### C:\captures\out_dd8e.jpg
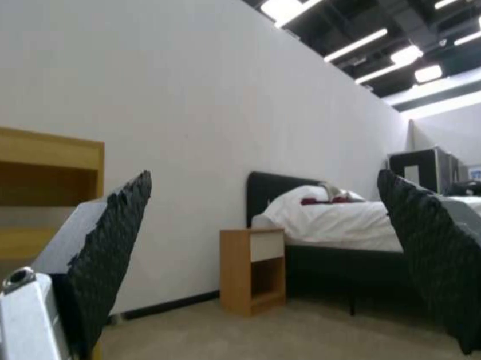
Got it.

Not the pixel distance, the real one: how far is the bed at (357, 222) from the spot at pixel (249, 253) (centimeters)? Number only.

70

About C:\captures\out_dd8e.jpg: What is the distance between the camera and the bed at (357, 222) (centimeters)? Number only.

174

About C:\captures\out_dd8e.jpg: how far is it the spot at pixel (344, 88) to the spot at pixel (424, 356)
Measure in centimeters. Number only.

289

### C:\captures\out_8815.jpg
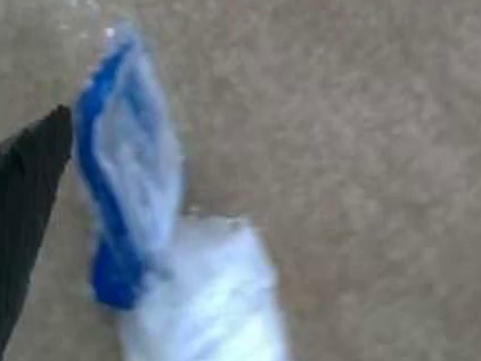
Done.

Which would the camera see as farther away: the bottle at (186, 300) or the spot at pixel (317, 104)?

spot at pixel (317, 104)

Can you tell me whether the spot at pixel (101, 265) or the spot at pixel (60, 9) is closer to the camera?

spot at pixel (101, 265)

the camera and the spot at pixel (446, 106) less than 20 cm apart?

No

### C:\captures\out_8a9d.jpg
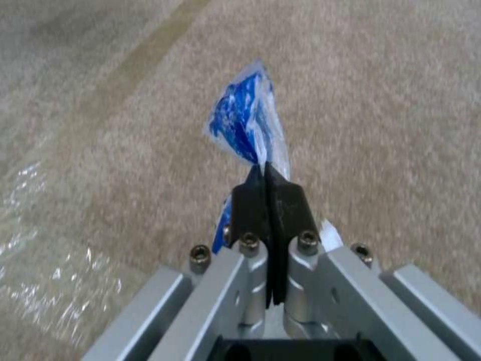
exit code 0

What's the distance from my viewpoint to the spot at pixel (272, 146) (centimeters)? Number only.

14

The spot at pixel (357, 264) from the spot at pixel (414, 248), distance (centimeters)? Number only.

13

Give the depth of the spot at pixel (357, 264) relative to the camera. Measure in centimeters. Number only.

7

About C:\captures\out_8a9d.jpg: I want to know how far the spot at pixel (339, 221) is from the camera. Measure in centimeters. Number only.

18

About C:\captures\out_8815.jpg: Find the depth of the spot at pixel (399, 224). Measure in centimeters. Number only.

28

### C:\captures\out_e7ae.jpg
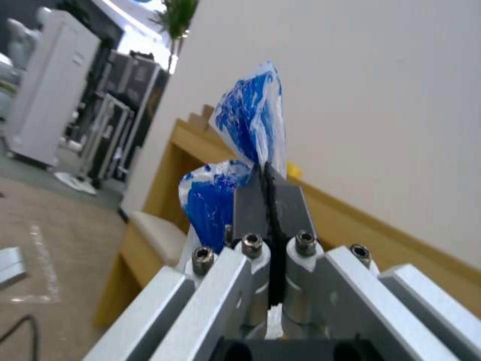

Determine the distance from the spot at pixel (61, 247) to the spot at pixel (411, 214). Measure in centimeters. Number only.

180

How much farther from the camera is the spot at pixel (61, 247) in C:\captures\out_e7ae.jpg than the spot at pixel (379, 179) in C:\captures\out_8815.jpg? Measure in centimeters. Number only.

112

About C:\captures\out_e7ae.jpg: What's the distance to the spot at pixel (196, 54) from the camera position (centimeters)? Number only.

212

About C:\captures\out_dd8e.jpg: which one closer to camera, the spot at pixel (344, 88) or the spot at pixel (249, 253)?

spot at pixel (249, 253)

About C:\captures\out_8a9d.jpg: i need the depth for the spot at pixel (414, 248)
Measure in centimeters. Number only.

17

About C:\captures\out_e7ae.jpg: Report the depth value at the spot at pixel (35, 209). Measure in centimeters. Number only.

161

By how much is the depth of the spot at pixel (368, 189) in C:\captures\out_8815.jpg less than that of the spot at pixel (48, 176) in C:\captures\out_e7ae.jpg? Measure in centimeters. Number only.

199

